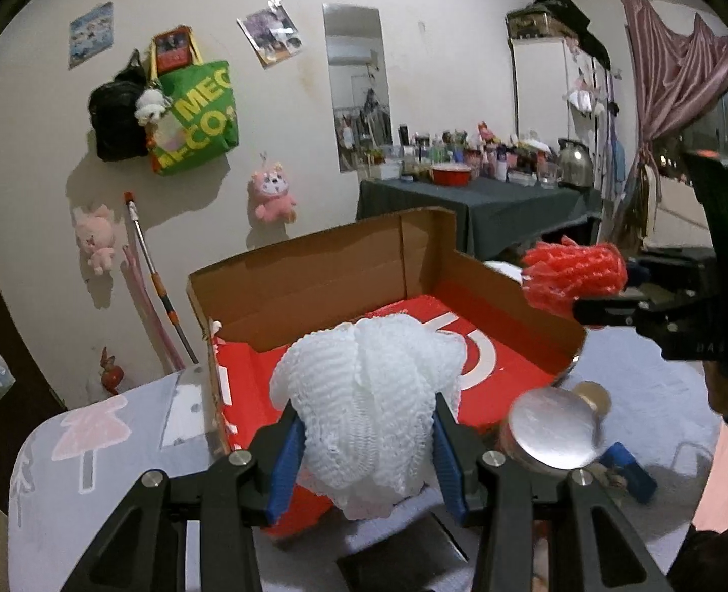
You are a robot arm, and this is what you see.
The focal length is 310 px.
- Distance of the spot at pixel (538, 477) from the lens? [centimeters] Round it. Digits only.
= 6
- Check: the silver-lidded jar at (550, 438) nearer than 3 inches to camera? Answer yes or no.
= No
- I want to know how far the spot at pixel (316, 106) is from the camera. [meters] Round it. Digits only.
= 1.14
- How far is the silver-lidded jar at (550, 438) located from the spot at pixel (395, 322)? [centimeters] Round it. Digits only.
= 10
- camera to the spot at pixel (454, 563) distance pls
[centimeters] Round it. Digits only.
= 15
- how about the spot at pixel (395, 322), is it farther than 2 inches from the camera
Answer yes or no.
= Yes
